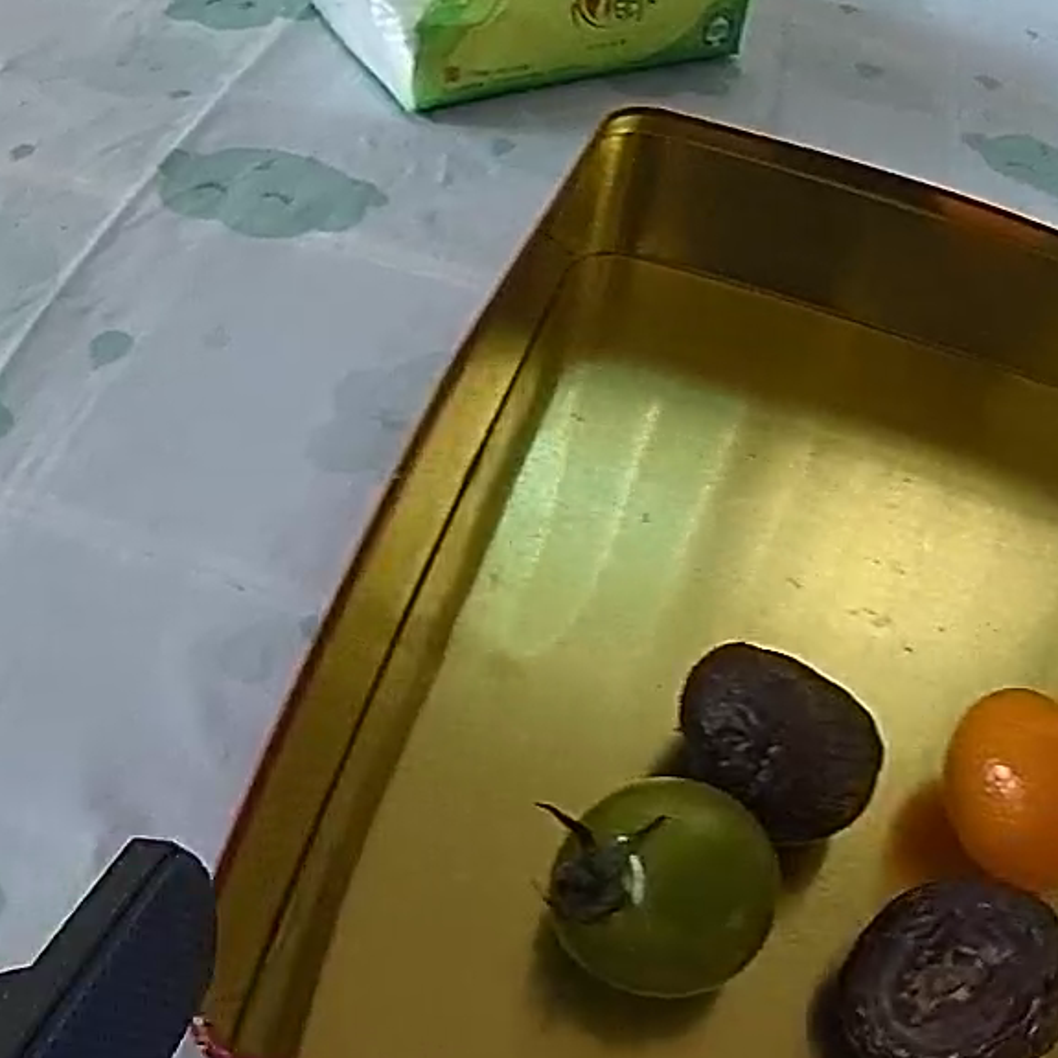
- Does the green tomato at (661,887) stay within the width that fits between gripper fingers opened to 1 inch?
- no
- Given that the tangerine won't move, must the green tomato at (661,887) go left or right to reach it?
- right
